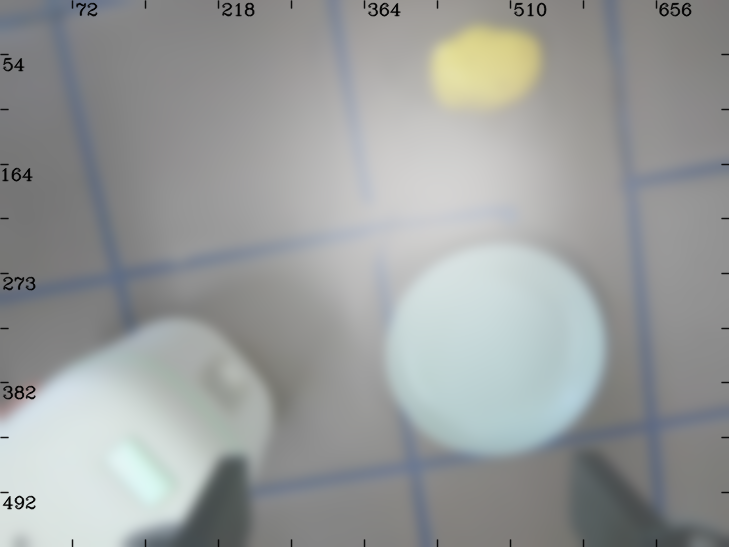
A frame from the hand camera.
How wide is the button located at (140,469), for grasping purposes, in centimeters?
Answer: 2.6 centimetres
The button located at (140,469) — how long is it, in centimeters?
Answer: 4.4 centimetres
